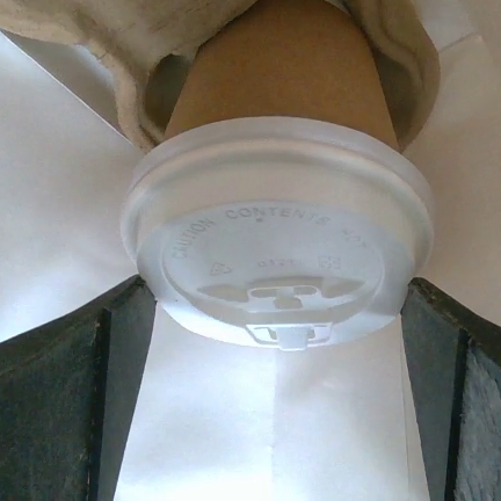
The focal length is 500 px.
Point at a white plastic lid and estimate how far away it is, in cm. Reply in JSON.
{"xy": [276, 217], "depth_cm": 11.3}
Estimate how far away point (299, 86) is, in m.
0.14
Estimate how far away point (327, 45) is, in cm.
15.5
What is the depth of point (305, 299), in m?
0.13
